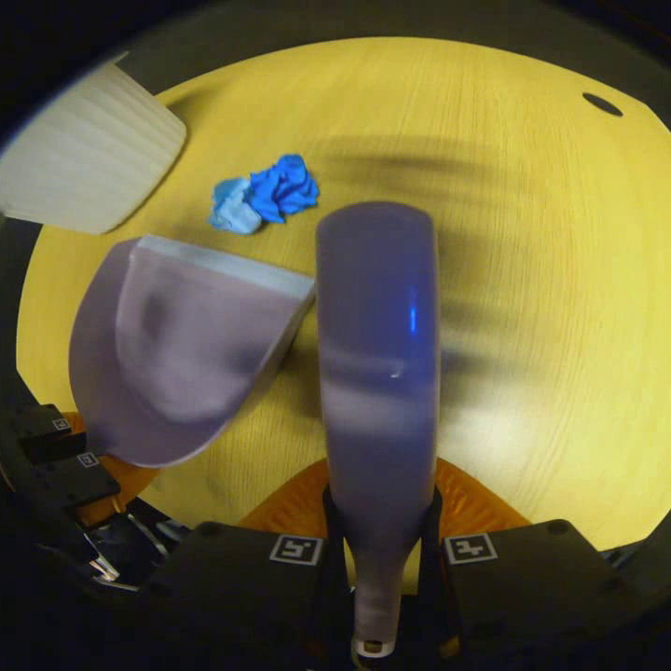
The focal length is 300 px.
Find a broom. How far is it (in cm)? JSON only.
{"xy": [376, 354], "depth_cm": 7.8}
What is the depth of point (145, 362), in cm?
21.2
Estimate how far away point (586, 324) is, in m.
0.15
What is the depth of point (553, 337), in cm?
15.9
